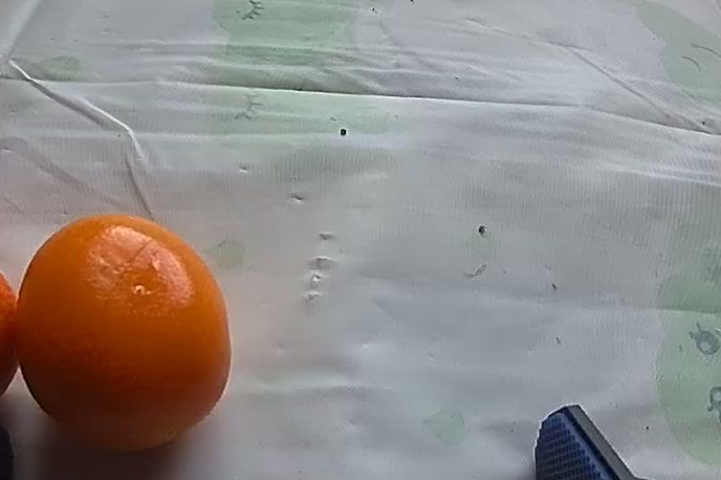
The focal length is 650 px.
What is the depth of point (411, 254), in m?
0.139
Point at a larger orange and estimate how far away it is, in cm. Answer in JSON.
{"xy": [124, 346], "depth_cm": 9.6}
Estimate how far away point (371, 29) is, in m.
0.187
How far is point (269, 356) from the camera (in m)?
0.125
